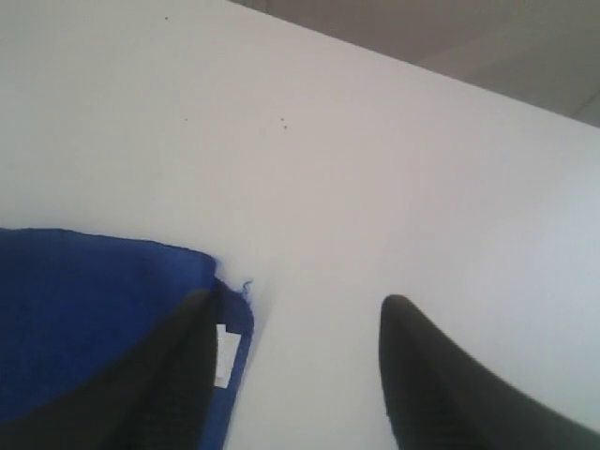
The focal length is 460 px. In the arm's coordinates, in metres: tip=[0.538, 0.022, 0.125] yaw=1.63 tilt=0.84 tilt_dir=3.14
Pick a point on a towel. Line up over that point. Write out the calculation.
Towel: at (85, 300)
Going straight down, the gripper lands at: (273, 383)
Gap right in the picture ≈ -0.095 m
Gap up in the picture ≈ 0.037 m
Picture right, in the arm's axes = (cos(yaw), sin(yaw)) = (cos(1.63), sin(1.63)) = (-0.059, 0.998)
Picture up, in the arm's axes = (-sin(yaw), cos(yaw)) = (-0.998, -0.059)
Move = gap right * picture right + gap up * picture up = -0.095 * (-0.059, 0.998) + 0.037 * (-0.998, -0.059) = (-0.031, -0.097) m
New position = tip + move = (0.538, 0.022) + (-0.031, -0.097) = (0.507, -0.075) m
Distance to move = sqrt((-0.031)^2 + (-0.097)^2) = 0.102 m
Lined up to begin with (within 0.02 m)? 0.102 >= 0.02, so no
